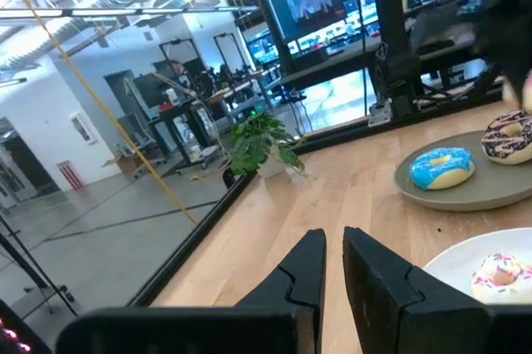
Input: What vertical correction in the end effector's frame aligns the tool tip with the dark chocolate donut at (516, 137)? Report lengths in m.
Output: 0.028m down
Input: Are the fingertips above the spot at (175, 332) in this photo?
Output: yes
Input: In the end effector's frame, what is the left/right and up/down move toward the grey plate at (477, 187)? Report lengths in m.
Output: 0.202m right, 0.084m down
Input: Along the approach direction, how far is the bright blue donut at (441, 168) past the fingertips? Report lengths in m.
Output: 0.286m
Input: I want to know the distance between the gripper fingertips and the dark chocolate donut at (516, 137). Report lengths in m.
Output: 0.391m
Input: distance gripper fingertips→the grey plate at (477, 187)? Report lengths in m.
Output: 0.342m
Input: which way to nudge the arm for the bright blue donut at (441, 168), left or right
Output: right
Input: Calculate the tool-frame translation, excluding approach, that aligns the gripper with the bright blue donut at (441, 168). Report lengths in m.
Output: 0.166m right, 0.068m down
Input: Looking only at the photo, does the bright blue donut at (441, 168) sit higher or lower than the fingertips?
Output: higher
